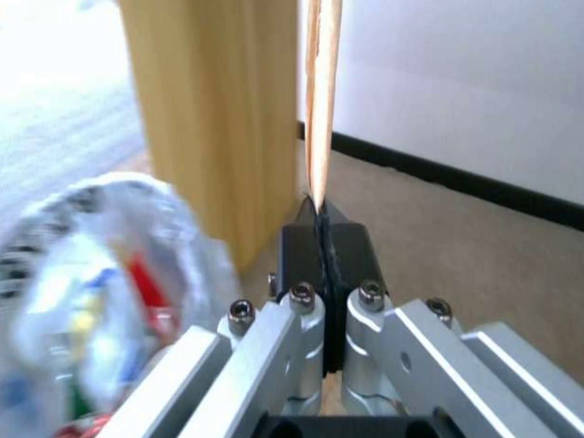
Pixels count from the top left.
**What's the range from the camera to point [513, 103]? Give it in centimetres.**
66.4 centimetres

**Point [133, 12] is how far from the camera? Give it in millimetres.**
376 millimetres

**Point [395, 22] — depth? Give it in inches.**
28.3 inches

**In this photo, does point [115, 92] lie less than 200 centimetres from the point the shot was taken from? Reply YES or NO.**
YES

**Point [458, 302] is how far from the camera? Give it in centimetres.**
61.6 centimetres

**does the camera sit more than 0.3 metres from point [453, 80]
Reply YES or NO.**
YES

